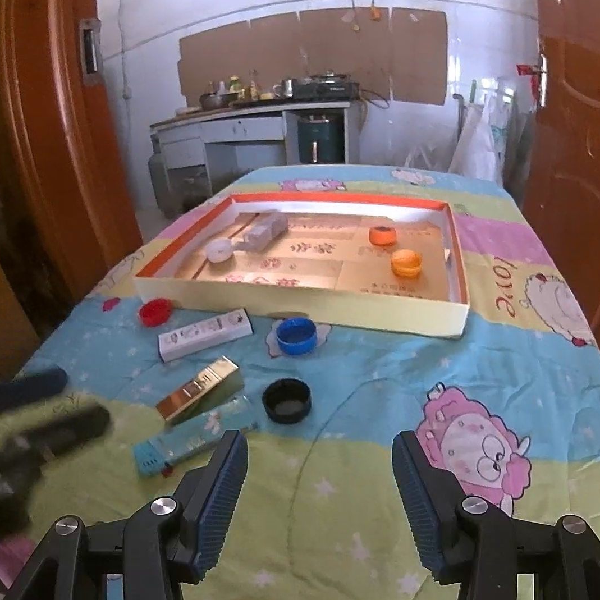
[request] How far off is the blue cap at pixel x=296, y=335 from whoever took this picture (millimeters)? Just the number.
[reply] 258
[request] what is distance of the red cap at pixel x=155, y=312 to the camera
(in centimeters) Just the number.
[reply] 29.1
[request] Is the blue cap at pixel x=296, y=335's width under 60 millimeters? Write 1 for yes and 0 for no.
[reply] 1
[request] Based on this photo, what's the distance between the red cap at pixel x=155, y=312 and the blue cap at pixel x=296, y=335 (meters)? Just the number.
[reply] 0.139
